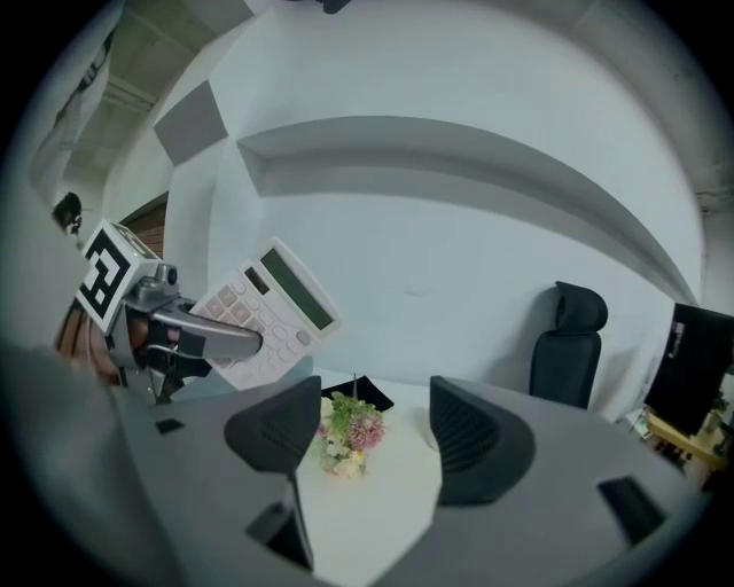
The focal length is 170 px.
In camera coordinates, the spot at pixel (396,366) has a depth of fifty-five centimetres.
Comparing the spot at pixel (387,447) and the spot at pixel (241,151), the more distant object is the spot at pixel (241,151).
The camera's distance to the spot at pixel (221,342) comes out to twelve centimetres.
The spot at pixel (428,314) appears at a camera distance of fifty-three centimetres.
The real-world distance between the spot at pixel (396,366) and the spot at pixel (221,342) is approximately fifty-three centimetres.
Along the camera's viewing axis, the spot at pixel (303,288) is sixteen centimetres out.
In this image, the depth of the spot at pixel (375,319) is roughly fifty-five centimetres.
